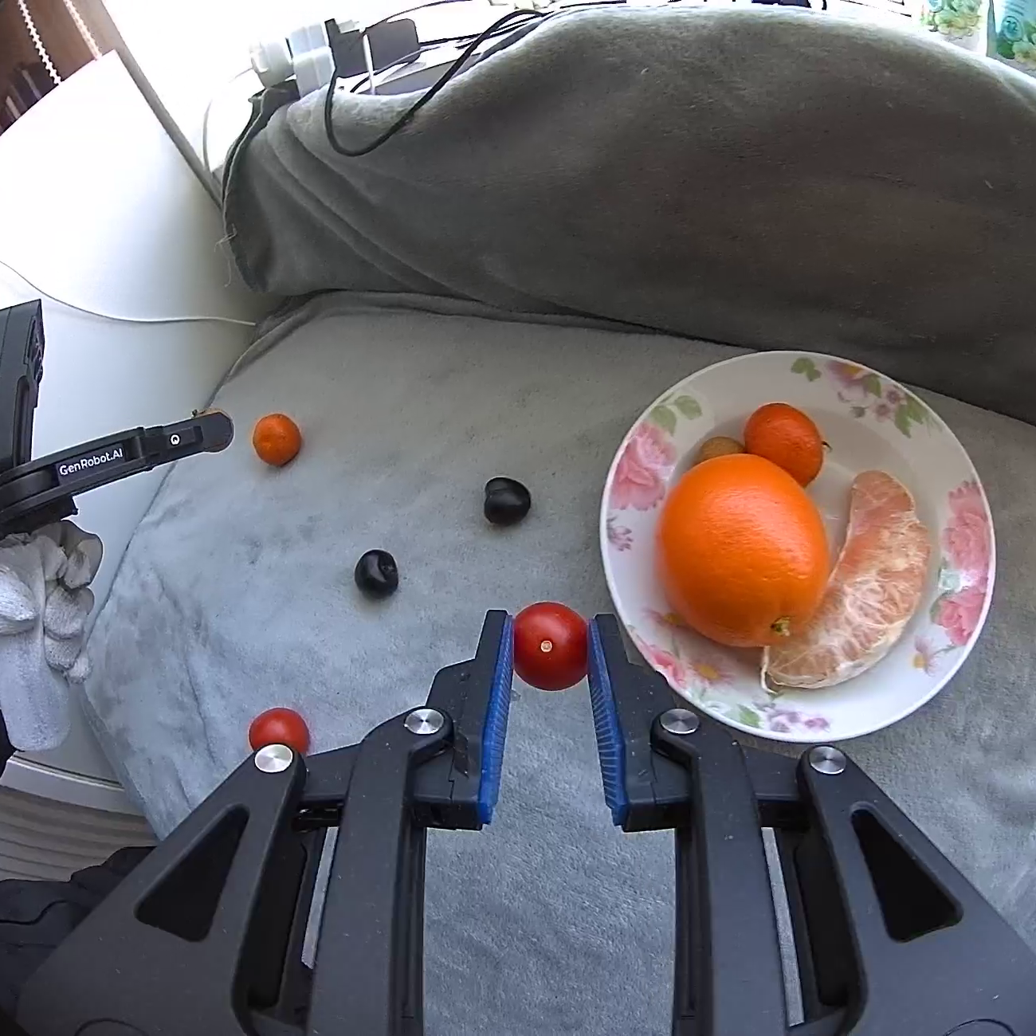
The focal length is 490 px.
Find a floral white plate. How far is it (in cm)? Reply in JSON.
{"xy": [870, 418], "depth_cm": 20.0}
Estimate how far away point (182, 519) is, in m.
0.338
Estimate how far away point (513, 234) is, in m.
0.259
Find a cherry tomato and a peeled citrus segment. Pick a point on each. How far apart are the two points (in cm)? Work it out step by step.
Cherry tomato: at (547, 631), depth ≈ 12.6 cm
Peeled citrus segment: at (880, 573), depth ≈ 15.4 cm
Gap across the image ≈ 12.7 cm
Depth gap = 15.4 - 12.6 = 2.8 cm
Straight-line distance = sqrt(gap across the image^2 + depth gap^2) = sqrt(12.7^2 + 2.8^2) = 13.0 cm
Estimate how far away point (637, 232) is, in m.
0.220
